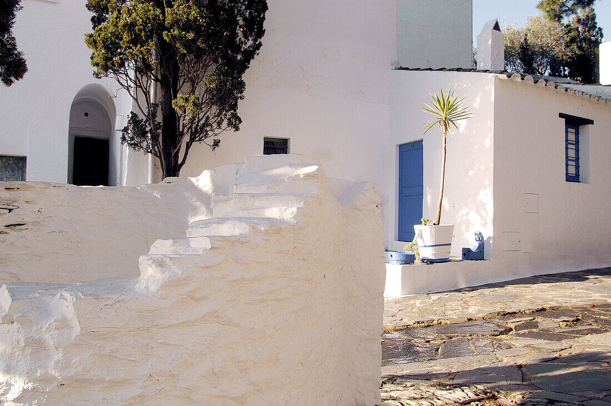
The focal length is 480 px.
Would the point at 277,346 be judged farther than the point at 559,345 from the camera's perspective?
No

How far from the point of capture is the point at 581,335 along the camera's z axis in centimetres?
478

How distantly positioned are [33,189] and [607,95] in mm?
13817

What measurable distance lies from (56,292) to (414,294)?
599 cm

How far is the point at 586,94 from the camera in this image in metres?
9.62

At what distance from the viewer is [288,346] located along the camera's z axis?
2193 millimetres

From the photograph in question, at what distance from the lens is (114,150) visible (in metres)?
10.9

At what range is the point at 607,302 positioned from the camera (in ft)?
20.7

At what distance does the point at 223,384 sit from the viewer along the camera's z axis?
1.91 metres

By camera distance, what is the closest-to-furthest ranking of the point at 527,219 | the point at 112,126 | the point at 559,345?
the point at 559,345, the point at 527,219, the point at 112,126

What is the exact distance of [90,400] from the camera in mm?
1633

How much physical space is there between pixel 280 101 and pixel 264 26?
4.73ft

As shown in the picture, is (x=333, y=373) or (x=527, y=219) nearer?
(x=333, y=373)

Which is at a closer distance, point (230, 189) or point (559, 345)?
point (230, 189)

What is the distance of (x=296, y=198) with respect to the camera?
2359 millimetres

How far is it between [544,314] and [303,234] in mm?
4611

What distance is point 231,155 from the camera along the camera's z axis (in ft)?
29.6

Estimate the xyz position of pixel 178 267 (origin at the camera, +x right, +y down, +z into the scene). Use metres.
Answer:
(-0.49, 0.25, 1.85)

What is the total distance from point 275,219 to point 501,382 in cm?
236

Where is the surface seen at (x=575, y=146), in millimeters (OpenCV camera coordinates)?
(5443, -1138, 9695)

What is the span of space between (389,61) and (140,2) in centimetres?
544

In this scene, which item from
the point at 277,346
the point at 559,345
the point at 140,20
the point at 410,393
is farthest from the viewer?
the point at 140,20

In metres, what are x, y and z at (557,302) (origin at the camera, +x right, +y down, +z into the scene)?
(3.32, 1.31, 6.32)
